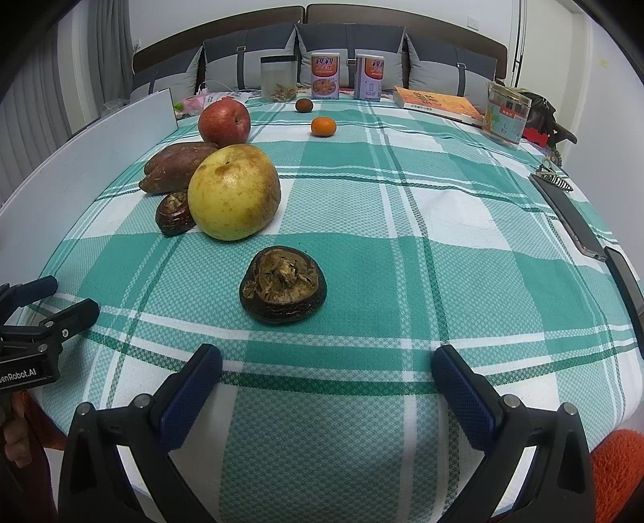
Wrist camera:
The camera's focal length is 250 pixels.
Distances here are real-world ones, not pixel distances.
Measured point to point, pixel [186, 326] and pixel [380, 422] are 4.2 in apart.
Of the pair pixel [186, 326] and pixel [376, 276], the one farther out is pixel [376, 276].
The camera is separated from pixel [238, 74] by 36.6 in.
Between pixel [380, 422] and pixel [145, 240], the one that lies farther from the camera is pixel [145, 240].
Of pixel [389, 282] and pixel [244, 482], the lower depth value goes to pixel [244, 482].
